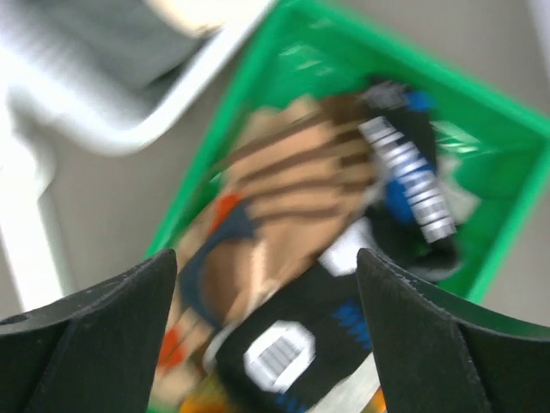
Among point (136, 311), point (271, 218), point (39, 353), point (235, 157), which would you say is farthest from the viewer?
point (271, 218)

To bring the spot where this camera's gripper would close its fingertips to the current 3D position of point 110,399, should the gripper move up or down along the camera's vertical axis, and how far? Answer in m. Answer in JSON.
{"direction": "down", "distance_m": 0.030}

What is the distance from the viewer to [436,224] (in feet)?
0.743

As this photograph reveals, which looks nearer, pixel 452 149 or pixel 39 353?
pixel 39 353

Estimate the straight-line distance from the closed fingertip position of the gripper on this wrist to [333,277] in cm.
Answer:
12.3

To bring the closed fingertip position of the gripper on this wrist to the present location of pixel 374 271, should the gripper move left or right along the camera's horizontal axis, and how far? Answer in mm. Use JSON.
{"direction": "right", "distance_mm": 41}

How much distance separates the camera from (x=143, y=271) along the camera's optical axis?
0.112 meters

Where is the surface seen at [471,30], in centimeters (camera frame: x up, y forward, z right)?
(16.9, 31.4, 18.5)

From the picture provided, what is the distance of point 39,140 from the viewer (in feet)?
1.036

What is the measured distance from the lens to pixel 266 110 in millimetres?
308

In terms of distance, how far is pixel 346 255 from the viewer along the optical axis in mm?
256

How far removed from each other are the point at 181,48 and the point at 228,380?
10.62 inches

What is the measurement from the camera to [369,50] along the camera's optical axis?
25.8 centimetres

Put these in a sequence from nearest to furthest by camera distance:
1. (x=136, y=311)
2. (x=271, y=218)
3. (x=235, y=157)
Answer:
1. (x=136, y=311)
2. (x=235, y=157)
3. (x=271, y=218)

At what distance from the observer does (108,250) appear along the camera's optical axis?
1.039 feet

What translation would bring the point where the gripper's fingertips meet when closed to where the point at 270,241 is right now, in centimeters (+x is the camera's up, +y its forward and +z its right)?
(-0.7, 13.7, 0.0)

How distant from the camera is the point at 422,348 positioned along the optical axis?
0.285 ft

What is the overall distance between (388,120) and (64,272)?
1.038ft

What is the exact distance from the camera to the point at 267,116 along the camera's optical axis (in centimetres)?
29.9

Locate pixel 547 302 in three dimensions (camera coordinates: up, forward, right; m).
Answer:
(-0.089, 0.320, 0.262)

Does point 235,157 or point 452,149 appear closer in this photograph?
point 235,157

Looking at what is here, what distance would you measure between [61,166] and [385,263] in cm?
31.6

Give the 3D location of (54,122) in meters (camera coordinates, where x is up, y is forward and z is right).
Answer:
(0.082, 0.315, -0.208)

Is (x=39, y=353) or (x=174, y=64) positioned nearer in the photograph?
(x=39, y=353)

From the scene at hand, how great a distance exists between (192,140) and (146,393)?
0.238 meters

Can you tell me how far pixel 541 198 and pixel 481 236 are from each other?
9.5cm

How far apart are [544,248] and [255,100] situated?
0.306m
